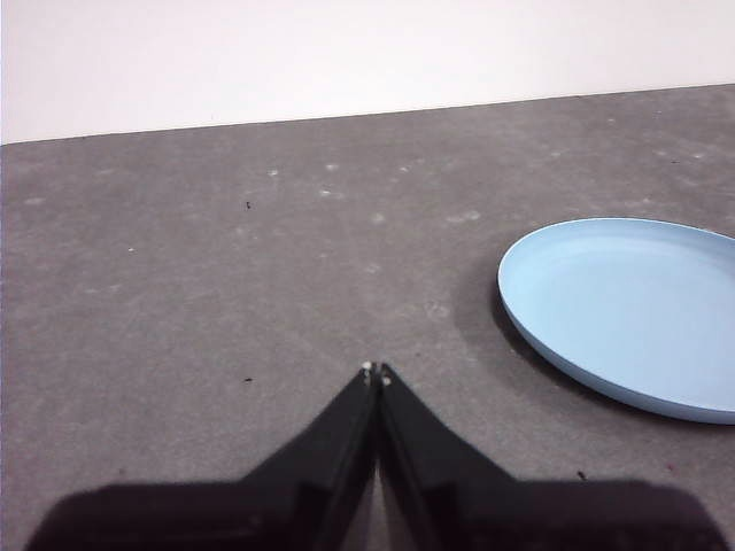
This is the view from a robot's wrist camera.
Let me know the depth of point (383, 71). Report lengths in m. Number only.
0.750
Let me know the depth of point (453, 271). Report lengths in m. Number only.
0.400
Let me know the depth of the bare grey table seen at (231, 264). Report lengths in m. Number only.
0.414
